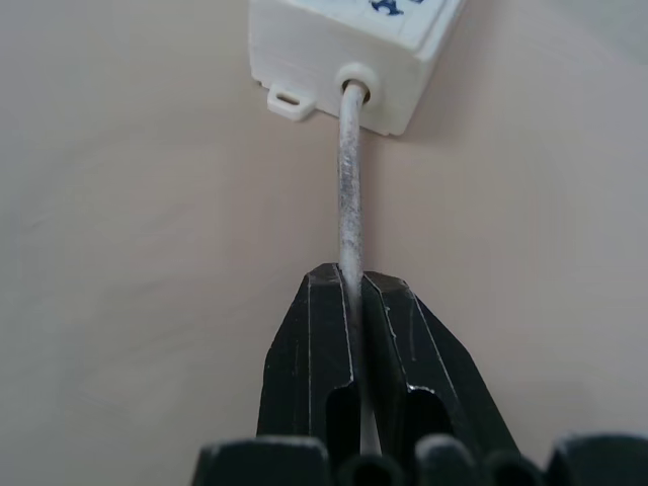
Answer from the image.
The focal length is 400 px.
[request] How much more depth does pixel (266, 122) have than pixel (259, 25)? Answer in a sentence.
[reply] From the viewpoint, pixel (266, 122) is farther than pixel (259, 25) by approximately 2 cm.
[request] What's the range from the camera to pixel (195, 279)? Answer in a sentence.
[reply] From the look of it, pixel (195, 279) is 12 cm from the camera.
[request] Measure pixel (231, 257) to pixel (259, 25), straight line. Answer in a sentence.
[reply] The Euclidean distance from pixel (231, 257) to pixel (259, 25) measures 7 cm.
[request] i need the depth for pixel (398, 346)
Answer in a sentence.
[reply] The distance from the camera to pixel (398, 346) comes out to 7 cm.
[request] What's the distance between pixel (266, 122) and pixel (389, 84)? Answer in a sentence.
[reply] Measured point to point, pixel (266, 122) and pixel (389, 84) are 5 cm apart.
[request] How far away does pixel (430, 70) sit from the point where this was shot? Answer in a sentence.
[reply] The photo places pixel (430, 70) at a depth of 12 cm.
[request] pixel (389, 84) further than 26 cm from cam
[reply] no
